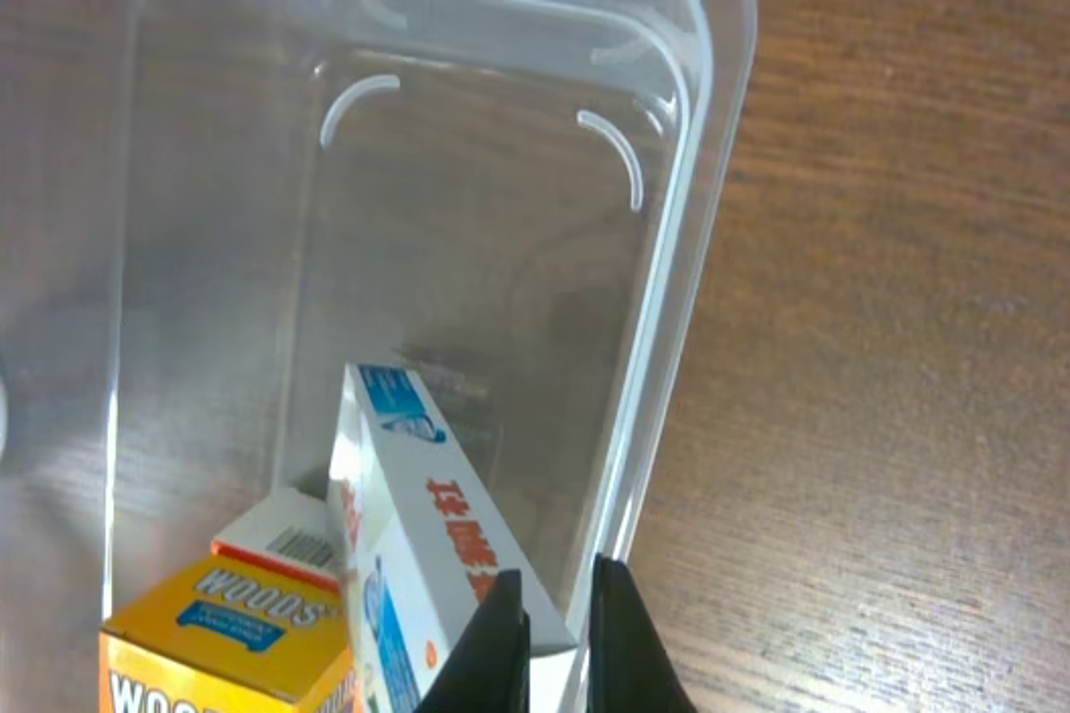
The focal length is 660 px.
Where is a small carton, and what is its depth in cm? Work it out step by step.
Location: (222, 651)
Edges: (100, 643), (346, 643)
Span in the image = 346 − 100 = 246 px
Physical span ≈ 5.9 cm
Depth = focal length × physical span / span in the image = 660 × 5.9 / 246 = 15.8 cm
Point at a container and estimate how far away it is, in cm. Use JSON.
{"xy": [285, 189], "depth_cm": 21.4}
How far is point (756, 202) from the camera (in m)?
0.18
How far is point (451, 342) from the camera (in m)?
0.21
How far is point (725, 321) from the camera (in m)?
0.19
